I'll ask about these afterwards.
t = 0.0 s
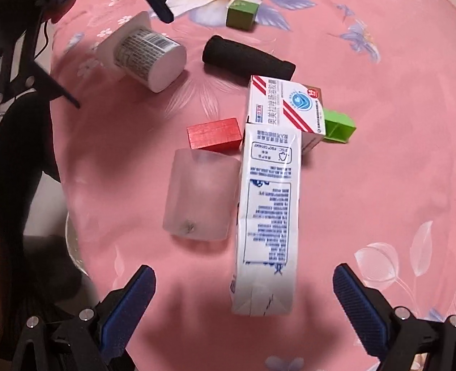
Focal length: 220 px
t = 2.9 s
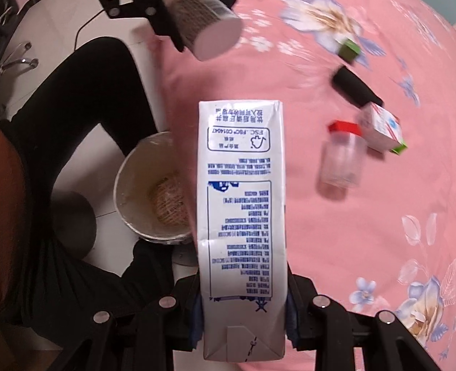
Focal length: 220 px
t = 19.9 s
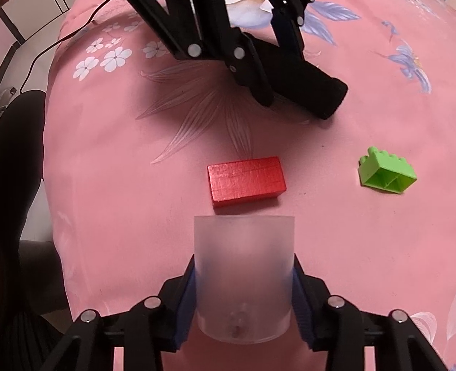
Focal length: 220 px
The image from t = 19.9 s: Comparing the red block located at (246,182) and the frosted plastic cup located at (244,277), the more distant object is the red block.
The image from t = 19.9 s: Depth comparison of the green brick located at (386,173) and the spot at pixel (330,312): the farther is the green brick located at (386,173).
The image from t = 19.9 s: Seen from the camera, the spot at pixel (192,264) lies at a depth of 0.10 m.
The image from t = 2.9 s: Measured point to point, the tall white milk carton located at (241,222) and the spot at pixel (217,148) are 0.03 m apart.
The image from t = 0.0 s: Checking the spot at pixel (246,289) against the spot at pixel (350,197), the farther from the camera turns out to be the spot at pixel (350,197).
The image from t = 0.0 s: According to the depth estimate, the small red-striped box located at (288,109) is 0.14 m from the camera.
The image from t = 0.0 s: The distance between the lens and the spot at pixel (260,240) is 0.12 m.
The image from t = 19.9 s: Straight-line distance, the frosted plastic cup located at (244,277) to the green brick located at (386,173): 0.12 m.
